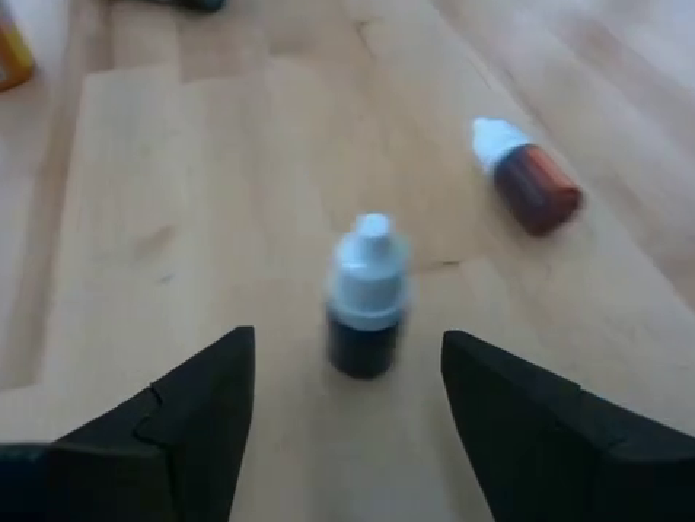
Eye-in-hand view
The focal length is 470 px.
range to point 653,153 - 18cm
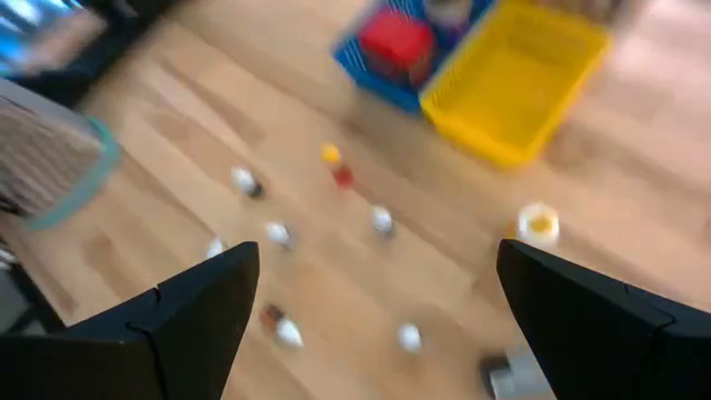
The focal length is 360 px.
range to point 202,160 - 45cm
